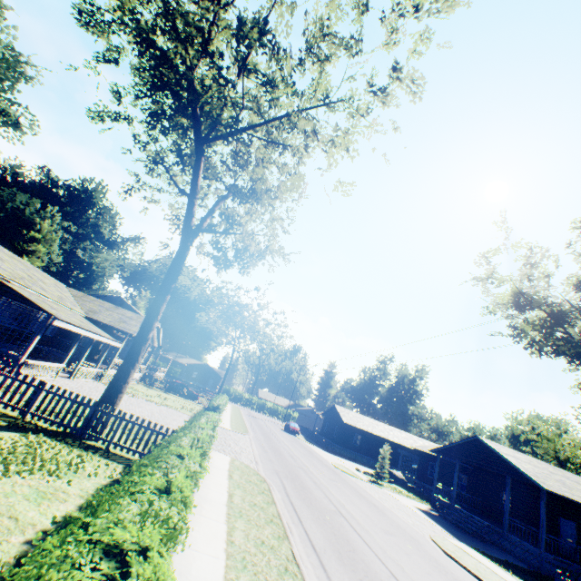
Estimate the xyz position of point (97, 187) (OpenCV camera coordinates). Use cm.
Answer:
(-3752, -2004, 5650)

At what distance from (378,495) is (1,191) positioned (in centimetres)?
6216

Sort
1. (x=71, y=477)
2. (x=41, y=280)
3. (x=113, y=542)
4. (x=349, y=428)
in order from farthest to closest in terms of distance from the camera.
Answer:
(x=349, y=428), (x=41, y=280), (x=71, y=477), (x=113, y=542)

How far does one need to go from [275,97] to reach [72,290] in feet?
99.3

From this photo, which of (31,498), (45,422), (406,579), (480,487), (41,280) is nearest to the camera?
(31,498)

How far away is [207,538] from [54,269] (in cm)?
5657

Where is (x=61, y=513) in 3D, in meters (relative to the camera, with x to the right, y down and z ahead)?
(-4.68, 4.55, 5.93)

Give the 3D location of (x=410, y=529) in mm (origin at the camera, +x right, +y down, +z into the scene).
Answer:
(6357, 12641, 15352)

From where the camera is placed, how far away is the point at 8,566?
169 inches

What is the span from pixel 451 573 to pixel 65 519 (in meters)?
14.7

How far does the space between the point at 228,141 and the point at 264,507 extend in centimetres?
1458

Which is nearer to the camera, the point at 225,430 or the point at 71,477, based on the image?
the point at 71,477

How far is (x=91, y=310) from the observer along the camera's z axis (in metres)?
26.8

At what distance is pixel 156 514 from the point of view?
3.28 meters

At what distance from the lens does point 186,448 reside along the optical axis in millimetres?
6652

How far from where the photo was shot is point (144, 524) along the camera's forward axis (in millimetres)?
3191

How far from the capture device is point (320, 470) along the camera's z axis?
22.6 meters

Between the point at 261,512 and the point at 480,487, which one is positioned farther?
the point at 480,487

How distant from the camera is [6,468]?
6.63 m

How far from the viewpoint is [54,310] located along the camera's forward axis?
57.2 ft

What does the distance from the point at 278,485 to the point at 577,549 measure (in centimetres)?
1953

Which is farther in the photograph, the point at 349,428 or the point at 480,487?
the point at 349,428

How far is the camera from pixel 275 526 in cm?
903
